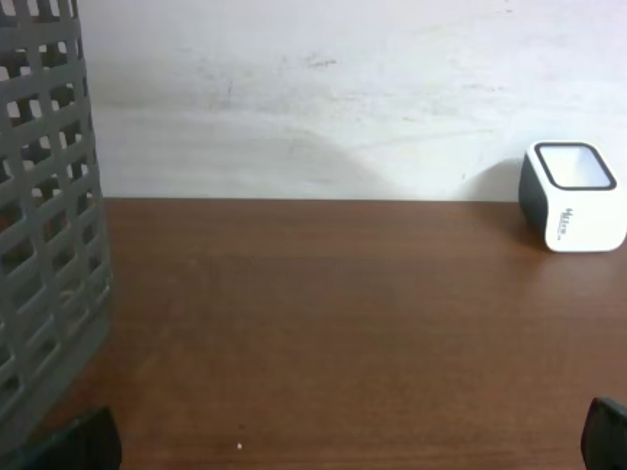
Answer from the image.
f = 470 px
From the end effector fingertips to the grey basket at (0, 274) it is 24.4 centimetres.
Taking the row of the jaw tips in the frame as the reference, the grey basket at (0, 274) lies above it.
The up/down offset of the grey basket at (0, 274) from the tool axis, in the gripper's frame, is 4.3 centimetres down.
